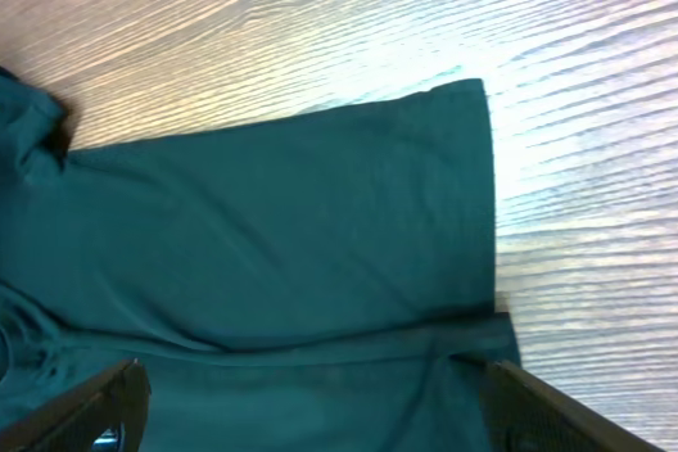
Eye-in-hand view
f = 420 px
Compared with the jaws, is the fabric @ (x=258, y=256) on the left or the right? Answer in a sentence. With the gripper as reference, the fabric sits to the left.
What's the remaining forward stroke to the fabric, in centimeters? Answer in a sentence. The fingertips would draw even with the fabric after a forward move of 22.7 centimeters.
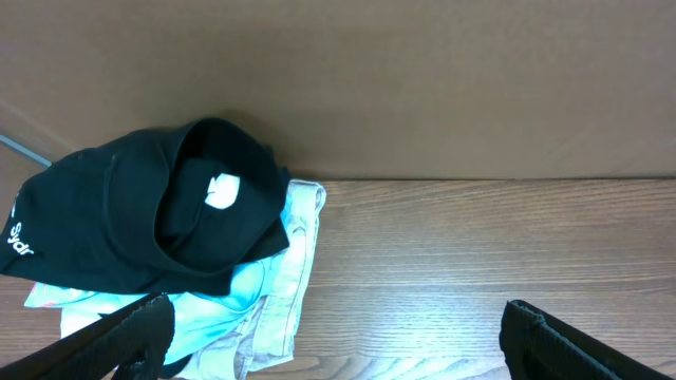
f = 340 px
Compared with the jaws, is the fabric @ (x=111, y=225) on the left or the right? Answer in a sentence. With the gripper as reference, the fabric @ (x=111, y=225) sits to the left.
What's the remaining forward stroke to the light blue garment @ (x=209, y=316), in centimeters? Answer in a sentence. The fingertips would draw even with the light blue garment after a forward move of 15.6 centimeters.
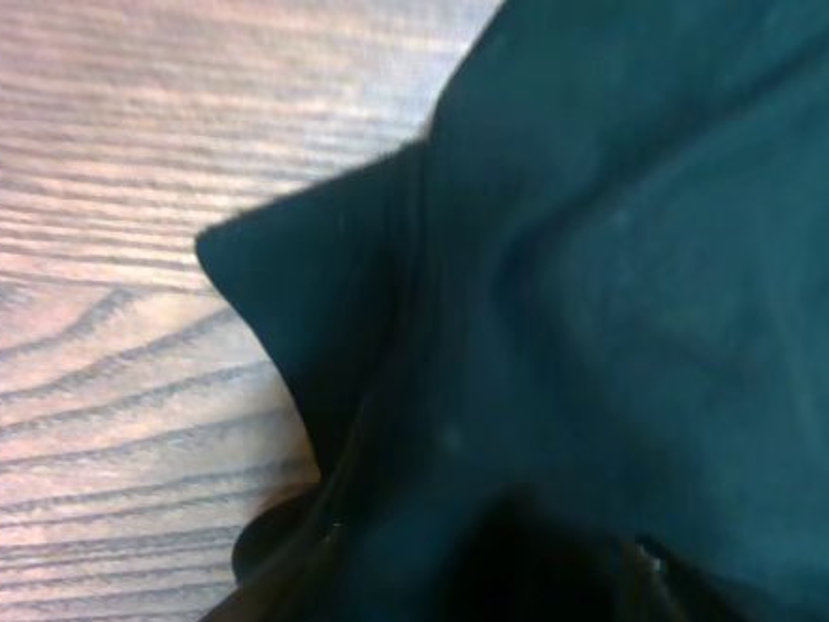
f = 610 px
Compared with the jaws, is the fabric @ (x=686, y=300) on the left or the right? Answer in a sentence. With the gripper as reference, the fabric sits to the right.
What's the remaining forward stroke to the fabric, in centimeters? Answer in a sentence. The fingertips would draw even with the fabric after a forward move of 9.0 centimeters.
